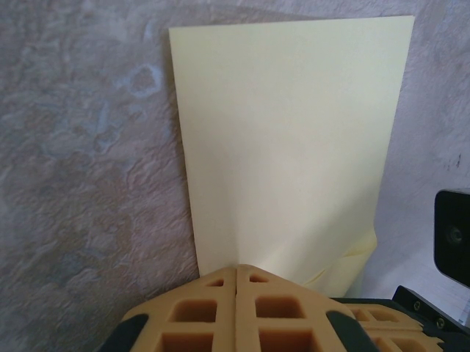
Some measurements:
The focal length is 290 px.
Should the hand be moved left or right to match up with the pale yellow paper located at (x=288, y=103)?
A. right
B. left
Answer: A
Up or down, and how much, to bring the fingers in line with the pale yellow paper in the wrist camera picture?
A. 5.4 centimeters down
B. 5.4 centimeters up
Answer: B
What forward distance along the gripper's pointing direction separates the fingertips from the pale yellow paper?
Answer: 1.3 centimeters
